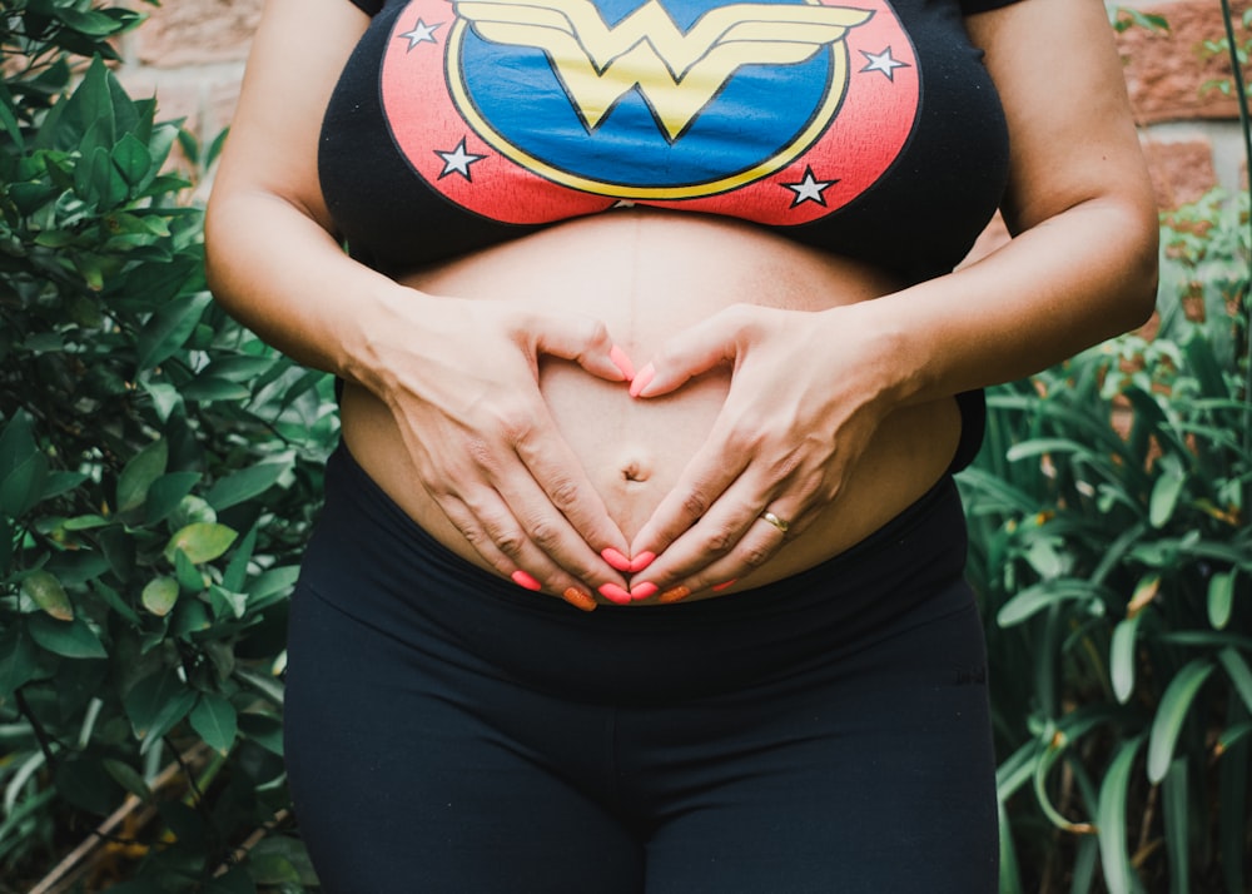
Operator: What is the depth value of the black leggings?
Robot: about 92.5 cm
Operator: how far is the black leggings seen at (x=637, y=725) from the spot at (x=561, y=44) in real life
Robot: about 39.3 cm
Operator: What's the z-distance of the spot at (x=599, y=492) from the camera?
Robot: about 91.2 cm
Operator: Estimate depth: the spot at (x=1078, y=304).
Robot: about 93.8 cm
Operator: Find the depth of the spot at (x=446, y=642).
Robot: about 94.4 cm
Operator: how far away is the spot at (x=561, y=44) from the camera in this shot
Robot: about 94.1 cm
